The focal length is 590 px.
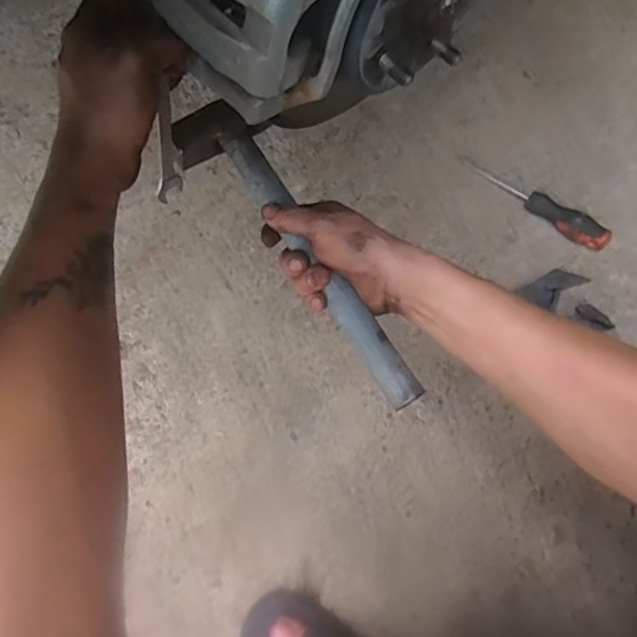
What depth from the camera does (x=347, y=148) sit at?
0.733 meters

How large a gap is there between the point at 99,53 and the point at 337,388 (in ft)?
1.376

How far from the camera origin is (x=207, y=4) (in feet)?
1.008

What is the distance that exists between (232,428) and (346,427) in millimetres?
119

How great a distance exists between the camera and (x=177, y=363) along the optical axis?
0.648 meters

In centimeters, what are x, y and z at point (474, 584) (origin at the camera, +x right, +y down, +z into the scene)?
(15.0, 25.4, 59.6)

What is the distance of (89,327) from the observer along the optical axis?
27.0cm

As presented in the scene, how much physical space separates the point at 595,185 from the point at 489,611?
19.59 inches

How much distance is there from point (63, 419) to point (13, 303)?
2.46 inches

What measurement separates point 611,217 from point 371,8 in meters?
0.521

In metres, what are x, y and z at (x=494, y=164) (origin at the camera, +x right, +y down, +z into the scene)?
(0.220, -0.193, 0.726)

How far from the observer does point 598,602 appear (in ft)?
1.975

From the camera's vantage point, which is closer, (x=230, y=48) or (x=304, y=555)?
(x=230, y=48)

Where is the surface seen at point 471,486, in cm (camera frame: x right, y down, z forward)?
(15.6, 17.0, 62.3)

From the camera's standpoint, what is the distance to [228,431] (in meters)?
0.626

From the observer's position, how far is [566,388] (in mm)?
398

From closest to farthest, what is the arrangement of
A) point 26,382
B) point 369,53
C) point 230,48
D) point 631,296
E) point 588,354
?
1. point 26,382
2. point 230,48
3. point 369,53
4. point 588,354
5. point 631,296

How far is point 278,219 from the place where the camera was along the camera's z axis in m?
0.457

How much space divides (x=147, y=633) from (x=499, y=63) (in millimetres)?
776

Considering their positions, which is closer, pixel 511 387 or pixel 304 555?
pixel 511 387

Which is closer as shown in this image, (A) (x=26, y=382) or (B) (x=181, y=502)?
(A) (x=26, y=382)

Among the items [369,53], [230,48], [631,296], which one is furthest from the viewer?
[631,296]

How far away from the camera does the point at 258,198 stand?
486 mm
